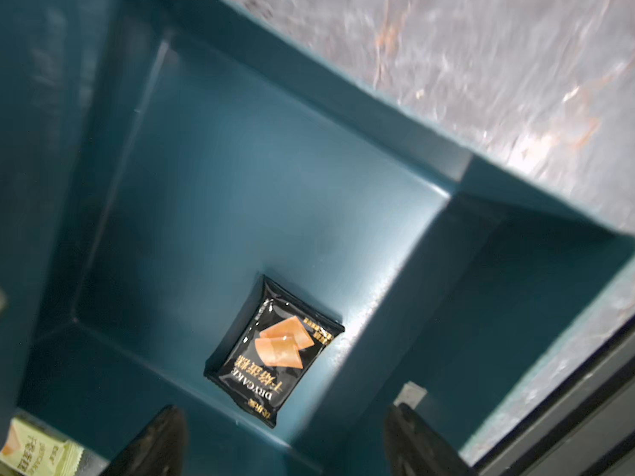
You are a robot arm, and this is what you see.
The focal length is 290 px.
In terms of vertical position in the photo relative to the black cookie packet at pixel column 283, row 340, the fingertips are further down.
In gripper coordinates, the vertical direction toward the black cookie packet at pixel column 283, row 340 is down.
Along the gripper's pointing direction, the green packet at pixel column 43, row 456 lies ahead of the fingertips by 6.3 centimeters.
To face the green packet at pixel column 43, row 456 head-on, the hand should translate 17.7 centimeters to the left and 13.1 centimeters down.
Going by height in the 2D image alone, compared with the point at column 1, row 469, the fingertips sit higher.
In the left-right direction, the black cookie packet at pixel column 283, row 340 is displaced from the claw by 0.1 centimeters to the left.
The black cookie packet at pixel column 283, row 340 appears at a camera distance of 15.9 centimeters.
